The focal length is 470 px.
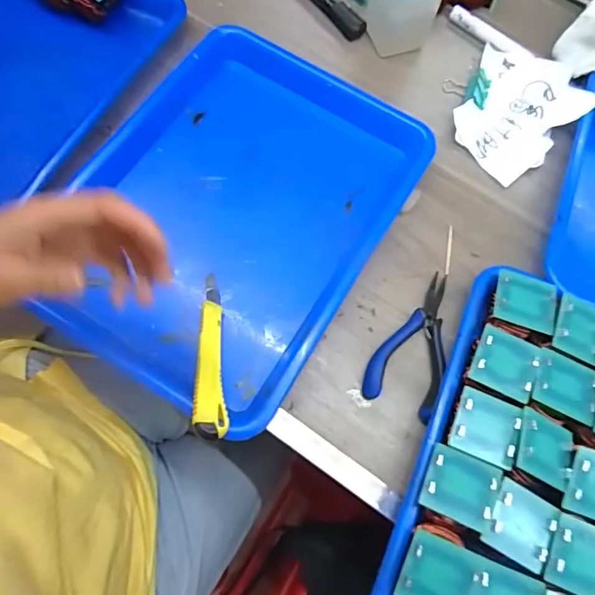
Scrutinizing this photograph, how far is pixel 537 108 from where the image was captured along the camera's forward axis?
484 mm

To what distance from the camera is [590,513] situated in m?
0.323

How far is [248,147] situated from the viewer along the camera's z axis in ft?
1.505

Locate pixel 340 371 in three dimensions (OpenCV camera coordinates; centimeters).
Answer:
(3.6, 6.2, 39.1)

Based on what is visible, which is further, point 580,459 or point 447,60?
point 447,60

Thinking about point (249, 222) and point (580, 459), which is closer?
point (580, 459)

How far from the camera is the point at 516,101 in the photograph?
491 millimetres

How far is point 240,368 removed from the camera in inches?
15.14

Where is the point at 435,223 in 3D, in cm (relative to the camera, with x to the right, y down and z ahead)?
(13.2, -7.1, 44.3)

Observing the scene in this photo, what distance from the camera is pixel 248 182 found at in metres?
0.446

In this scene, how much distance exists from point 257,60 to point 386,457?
396 mm

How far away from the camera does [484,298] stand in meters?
0.385

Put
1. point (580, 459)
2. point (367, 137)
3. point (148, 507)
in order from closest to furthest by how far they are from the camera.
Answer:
point (580, 459) → point (148, 507) → point (367, 137)

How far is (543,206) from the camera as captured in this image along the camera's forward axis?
0.452 meters

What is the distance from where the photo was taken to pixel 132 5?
19.38 inches

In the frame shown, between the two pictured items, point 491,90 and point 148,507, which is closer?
point 148,507

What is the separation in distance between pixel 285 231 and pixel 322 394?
154 mm

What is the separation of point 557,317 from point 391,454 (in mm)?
167

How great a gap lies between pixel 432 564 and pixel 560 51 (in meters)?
0.517

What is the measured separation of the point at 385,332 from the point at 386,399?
5.7cm

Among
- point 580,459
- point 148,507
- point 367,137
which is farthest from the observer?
point 367,137

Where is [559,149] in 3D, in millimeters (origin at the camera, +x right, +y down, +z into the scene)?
(263, -149, 468)

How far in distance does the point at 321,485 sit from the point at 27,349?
41.4 cm
